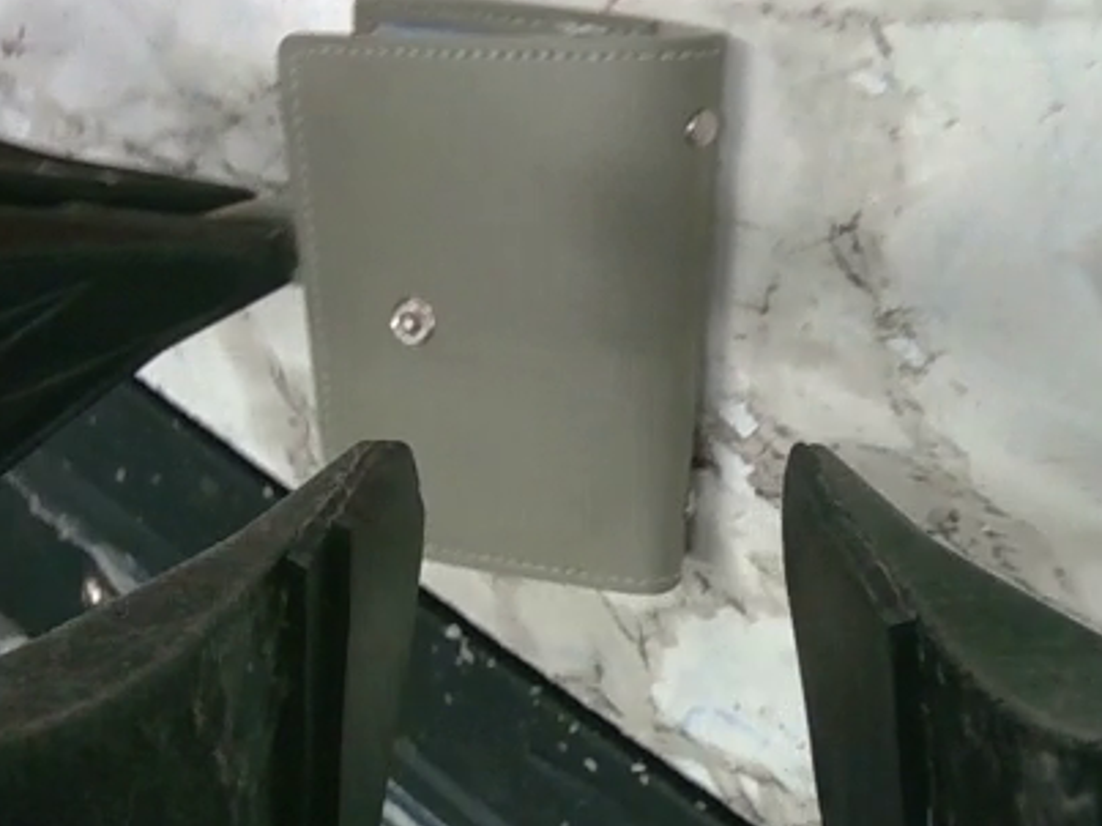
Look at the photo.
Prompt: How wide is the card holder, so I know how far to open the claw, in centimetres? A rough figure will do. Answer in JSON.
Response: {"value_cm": 8}

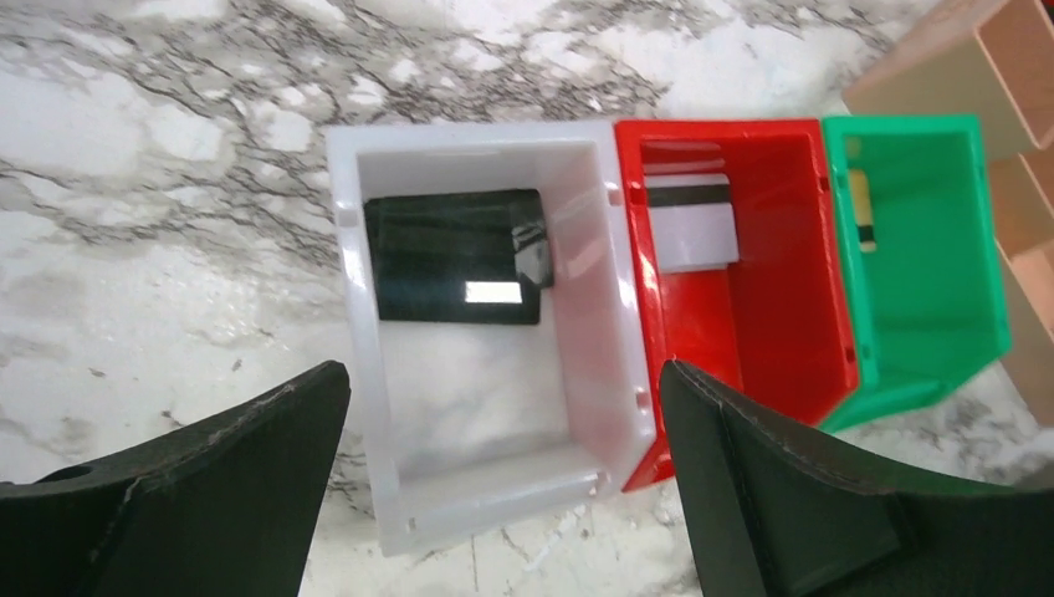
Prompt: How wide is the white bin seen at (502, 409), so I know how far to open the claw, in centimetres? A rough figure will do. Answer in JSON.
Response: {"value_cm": 12}

